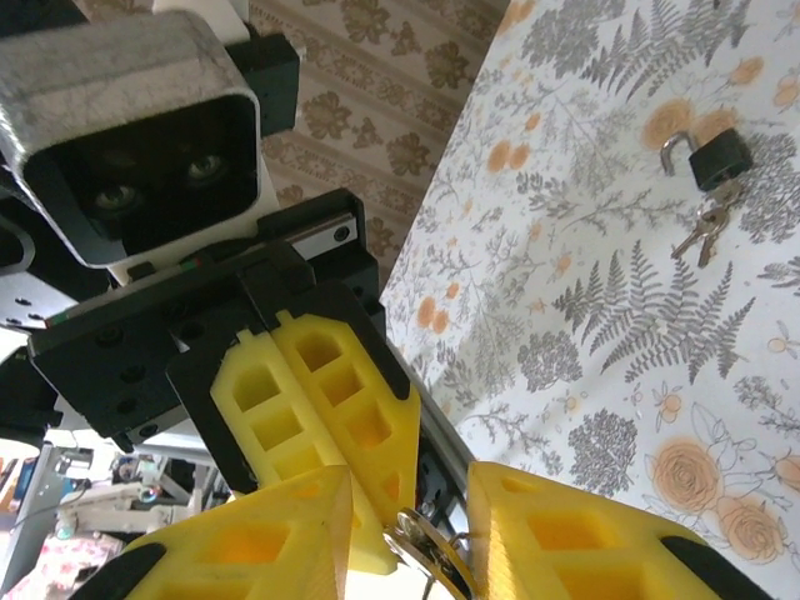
what sideways move puts the gripper in line with the key at (713, 219)?
Options: right by 20.1 cm | left by 20.1 cm
right by 20.1 cm
What translation, sideways and vertical only, points the jaws at the dark padlock?
Options: right by 20.4 cm / up by 2.3 cm | left by 20.4 cm / down by 2.3 cm | left by 20.4 cm / up by 2.3 cm | right by 20.4 cm / down by 2.3 cm
right by 20.4 cm / up by 2.3 cm
What distance separates the key at (713, 219) from the camera?
Options: 15.3 cm | 64.0 cm | 31.2 cm
31.2 cm
The dark padlock — how far ahead of the fingertips along the approach axis?
Options: 38.8 cm | 24.4 cm
24.4 cm
